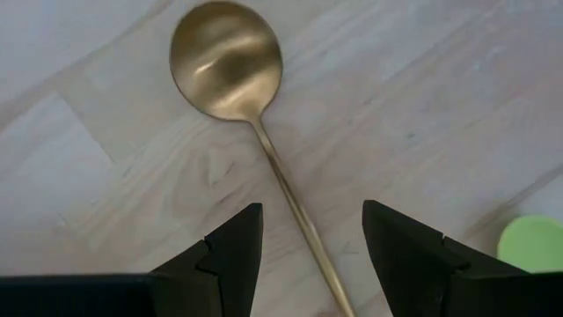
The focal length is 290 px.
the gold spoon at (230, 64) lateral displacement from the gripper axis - 1.4 in to the left
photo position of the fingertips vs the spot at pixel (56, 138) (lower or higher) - Lower
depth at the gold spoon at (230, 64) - 5.1 in
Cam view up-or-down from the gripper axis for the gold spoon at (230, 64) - Up
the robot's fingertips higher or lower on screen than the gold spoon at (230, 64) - Lower
